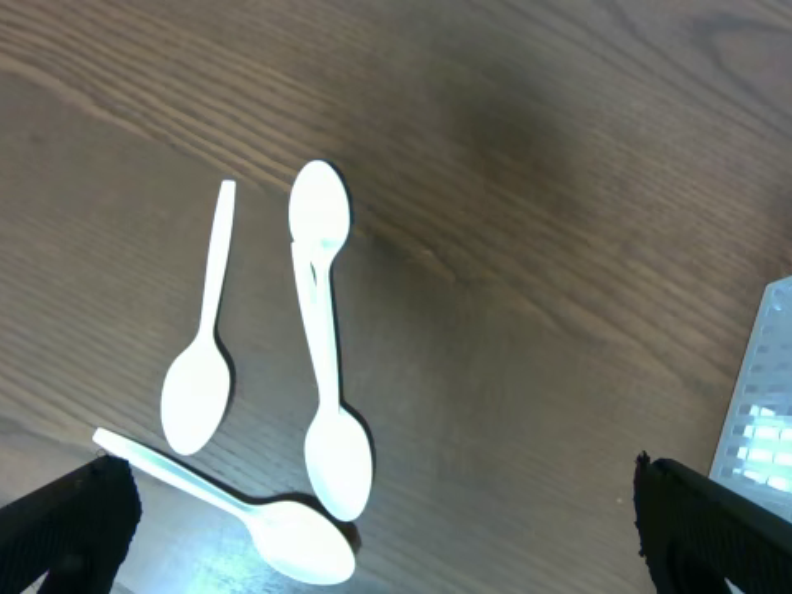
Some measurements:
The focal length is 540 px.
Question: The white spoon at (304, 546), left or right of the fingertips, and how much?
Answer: 4.3 cm to the left

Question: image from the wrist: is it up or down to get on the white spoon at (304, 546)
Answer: down

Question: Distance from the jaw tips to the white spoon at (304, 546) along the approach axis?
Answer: around 14.2 cm

